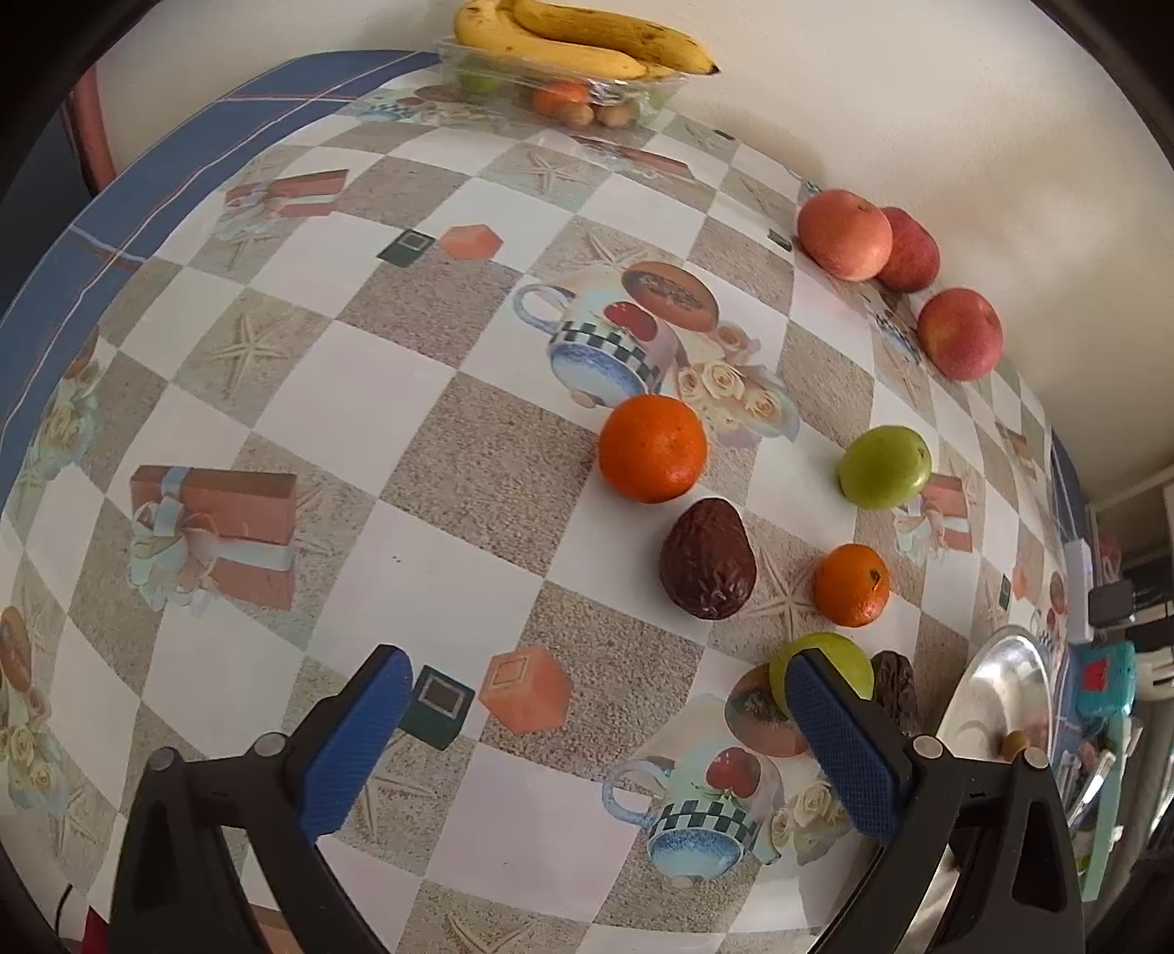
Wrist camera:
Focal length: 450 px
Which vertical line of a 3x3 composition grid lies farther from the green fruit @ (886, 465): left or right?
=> Left.
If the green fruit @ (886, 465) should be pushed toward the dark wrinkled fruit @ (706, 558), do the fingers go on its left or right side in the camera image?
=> Right.
